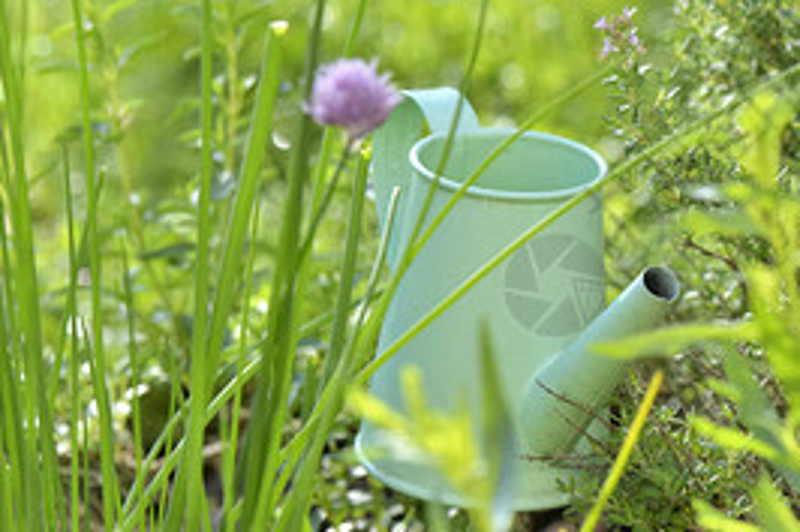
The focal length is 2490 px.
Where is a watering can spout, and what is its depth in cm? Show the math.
Position in the image: (590, 368)
Edge pixels: (527, 446), (666, 269)
Apparent size = sqrt((666 - 527)**2 + (446 - 269)**2) = 225 px
Real size ~ 5.3 cm
Depth = focal length * real size / apparent size = 2490 * 5.3 / 225 = 58.7 cm
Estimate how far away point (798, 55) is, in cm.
65.9
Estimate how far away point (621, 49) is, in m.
0.589
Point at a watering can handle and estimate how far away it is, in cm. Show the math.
Position in the image: (404, 139)
Edge pixels: (389, 259), (440, 88)
Apparent size = sqrt((440 - 389)**2 + (259 - 88)**2) = 178 px
Real size ~ 4.5 cm
Depth = focal length * real size / apparent size = 2490 * 4.5 / 178 = 62.9 cm
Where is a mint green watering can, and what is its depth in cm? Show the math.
Position in the image: (503, 299)
Edge pixels: (455, 91), (530, 509)
Apparent size = sqrt((530 - 455)**2 + (509 - 91)**2) = 425 px
Real size ~ 10.3 cm
Depth = focal length * real size / apparent size = 2490 * 10.3 / 425 = 60.3 cm
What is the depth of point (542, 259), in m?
0.602
